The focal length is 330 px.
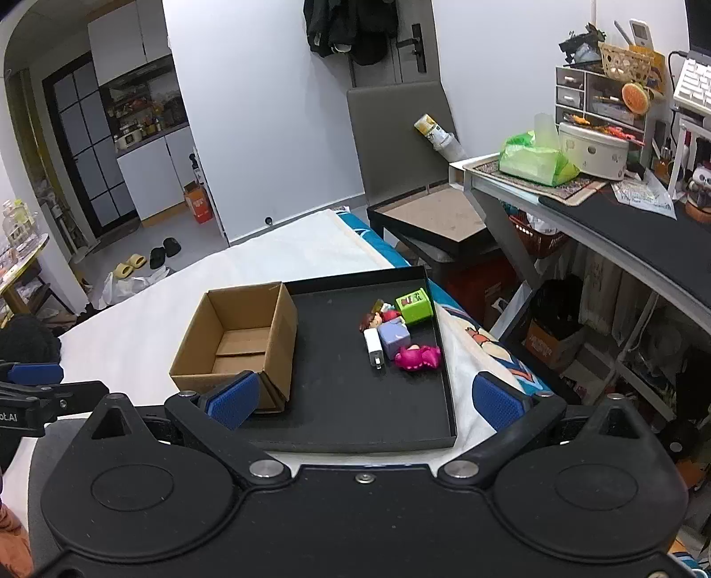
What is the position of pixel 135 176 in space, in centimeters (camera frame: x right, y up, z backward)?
(-199.8, 102.1, -224.5)

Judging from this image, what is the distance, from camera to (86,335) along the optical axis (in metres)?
0.693

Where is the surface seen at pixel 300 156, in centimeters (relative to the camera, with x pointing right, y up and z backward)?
(-36.5, 77.4, -173.8)

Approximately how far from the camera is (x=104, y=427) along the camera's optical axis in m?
0.063

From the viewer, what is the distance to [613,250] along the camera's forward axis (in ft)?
0.995

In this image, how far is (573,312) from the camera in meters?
0.767

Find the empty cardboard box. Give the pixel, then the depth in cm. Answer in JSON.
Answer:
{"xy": [240, 337], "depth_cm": 57.9}

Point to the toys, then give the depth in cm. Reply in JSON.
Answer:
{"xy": [397, 329], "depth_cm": 50.0}

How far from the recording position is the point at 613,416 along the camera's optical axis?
0.227 feet

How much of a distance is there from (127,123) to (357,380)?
331.0 cm

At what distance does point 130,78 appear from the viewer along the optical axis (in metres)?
1.901

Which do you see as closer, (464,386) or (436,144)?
(464,386)

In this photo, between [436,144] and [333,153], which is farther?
[333,153]

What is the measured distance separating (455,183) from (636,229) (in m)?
0.305

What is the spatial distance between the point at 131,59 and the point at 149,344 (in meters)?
2.812

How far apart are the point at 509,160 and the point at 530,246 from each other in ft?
1.018

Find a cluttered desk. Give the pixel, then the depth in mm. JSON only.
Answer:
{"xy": [622, 222], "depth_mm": 320}

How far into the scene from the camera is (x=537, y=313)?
2.645ft

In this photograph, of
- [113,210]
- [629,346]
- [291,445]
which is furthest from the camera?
[113,210]

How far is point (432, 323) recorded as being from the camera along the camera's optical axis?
55.5 centimetres
